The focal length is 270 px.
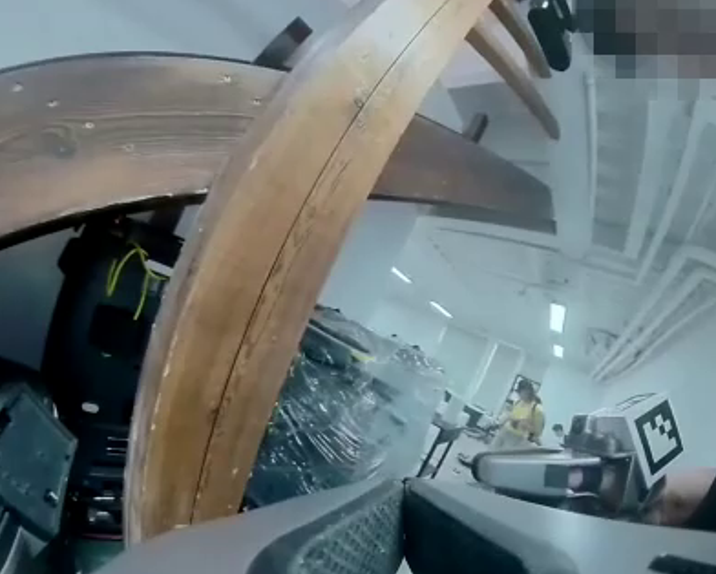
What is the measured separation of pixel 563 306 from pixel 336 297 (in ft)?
8.50

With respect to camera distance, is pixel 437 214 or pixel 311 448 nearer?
pixel 311 448

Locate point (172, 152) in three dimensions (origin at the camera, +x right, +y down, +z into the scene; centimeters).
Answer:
(-25.6, -19.2, 34.9)

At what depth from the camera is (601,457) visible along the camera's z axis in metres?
0.14

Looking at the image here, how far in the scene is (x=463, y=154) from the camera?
80.0cm

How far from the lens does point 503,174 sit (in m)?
1.02

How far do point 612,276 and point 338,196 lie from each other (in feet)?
9.11

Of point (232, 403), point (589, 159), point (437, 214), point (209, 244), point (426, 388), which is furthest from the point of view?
point (437, 214)

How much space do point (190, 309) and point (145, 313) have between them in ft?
2.09

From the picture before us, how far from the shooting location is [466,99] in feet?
10.33

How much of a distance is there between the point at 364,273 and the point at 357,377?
76.87 inches

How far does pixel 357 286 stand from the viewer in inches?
103.69

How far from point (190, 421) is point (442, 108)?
368.4cm

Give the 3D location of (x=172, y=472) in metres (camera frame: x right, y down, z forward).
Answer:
(-0.246, 0.218, 0.273)

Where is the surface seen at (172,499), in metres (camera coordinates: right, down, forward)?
(-0.263, 0.265, 0.272)

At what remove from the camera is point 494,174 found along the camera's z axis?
0.96 metres

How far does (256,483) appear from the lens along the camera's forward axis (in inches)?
34.45

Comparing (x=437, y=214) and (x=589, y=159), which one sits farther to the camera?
(x=437, y=214)

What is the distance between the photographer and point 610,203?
159.1 centimetres

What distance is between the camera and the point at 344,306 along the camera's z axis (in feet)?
8.43

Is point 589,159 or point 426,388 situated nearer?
point 426,388

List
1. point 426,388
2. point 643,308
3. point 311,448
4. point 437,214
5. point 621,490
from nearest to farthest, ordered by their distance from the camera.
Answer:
point 621,490 → point 311,448 → point 426,388 → point 643,308 → point 437,214

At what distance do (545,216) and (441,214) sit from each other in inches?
55.63
